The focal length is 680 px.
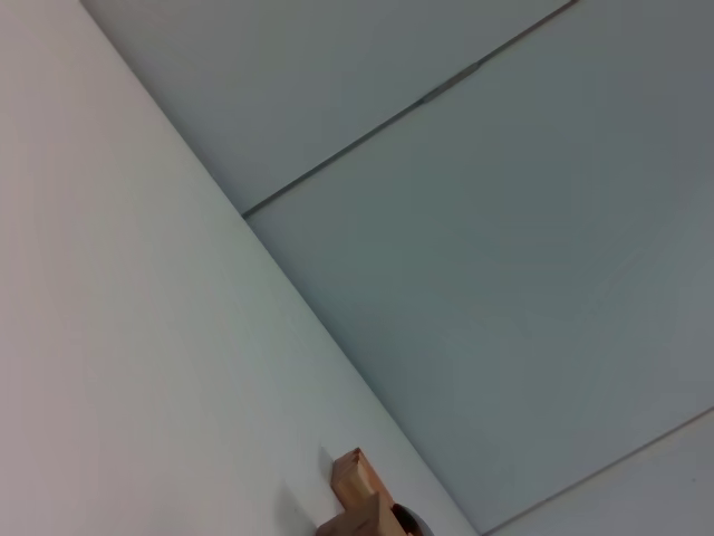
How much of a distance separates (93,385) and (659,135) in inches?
19.05

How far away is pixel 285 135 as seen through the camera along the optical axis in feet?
1.66

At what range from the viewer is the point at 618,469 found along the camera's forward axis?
650 millimetres

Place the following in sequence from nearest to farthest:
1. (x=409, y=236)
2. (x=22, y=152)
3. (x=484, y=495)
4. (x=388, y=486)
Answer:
(x=22, y=152)
(x=388, y=486)
(x=409, y=236)
(x=484, y=495)

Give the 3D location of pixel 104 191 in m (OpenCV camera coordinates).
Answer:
(-0.100, -0.033, 0.280)

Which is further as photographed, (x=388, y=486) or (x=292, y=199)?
(x=292, y=199)

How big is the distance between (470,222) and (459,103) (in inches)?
3.72

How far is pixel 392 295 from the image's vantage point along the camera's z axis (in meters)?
0.56

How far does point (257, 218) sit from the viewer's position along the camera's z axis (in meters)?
0.53

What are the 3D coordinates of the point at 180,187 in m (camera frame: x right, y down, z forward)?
(-0.100, -0.049, 0.402)

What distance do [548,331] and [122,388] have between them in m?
0.45

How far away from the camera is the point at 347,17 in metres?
0.48

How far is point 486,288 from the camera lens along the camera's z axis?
1.852 feet

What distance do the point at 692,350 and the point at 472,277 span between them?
21.5 cm

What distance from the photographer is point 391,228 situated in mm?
538

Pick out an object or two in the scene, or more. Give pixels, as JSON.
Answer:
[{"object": "block", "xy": [357, 491]}]

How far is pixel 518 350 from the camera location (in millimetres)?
589

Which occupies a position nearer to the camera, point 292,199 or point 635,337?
point 292,199
